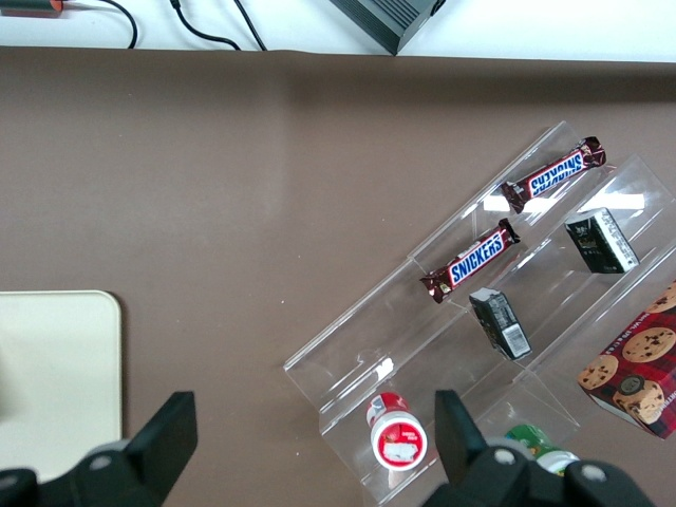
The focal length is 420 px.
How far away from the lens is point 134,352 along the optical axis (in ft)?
1.90

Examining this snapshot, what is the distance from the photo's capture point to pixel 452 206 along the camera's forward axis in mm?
600

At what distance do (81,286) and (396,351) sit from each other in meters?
0.44

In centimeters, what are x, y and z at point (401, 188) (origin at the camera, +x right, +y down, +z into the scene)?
(8.2, -8.8, 59.9)

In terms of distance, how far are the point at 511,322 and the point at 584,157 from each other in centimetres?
27.3

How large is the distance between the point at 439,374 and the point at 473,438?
498 millimetres

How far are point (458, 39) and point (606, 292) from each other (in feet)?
1.31

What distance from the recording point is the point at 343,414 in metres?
0.52

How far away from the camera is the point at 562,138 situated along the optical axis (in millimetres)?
605

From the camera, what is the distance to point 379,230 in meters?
0.59

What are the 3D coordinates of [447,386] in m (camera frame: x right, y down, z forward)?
(0.149, 0.197, 0.610)

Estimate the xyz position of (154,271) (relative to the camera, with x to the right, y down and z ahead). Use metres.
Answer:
(-0.262, 0.030, 0.580)

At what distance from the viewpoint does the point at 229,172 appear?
589 millimetres

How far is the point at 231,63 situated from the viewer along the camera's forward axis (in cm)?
59.2

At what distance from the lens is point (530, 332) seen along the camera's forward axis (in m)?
0.58

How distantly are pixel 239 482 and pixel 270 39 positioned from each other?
0.62 meters

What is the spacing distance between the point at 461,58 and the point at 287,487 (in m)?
0.66

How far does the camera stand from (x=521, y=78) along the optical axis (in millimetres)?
612
